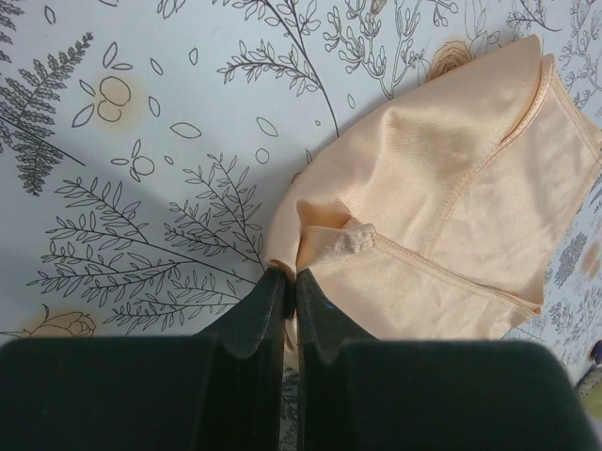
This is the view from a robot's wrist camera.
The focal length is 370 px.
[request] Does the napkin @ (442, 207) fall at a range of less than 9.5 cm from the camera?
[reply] No
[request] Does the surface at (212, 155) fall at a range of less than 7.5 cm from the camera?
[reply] No
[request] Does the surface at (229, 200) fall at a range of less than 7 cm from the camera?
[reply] No
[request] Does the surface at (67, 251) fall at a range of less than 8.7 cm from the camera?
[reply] No
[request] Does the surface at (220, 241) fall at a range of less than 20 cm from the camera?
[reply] Yes
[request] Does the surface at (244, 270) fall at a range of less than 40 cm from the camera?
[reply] Yes
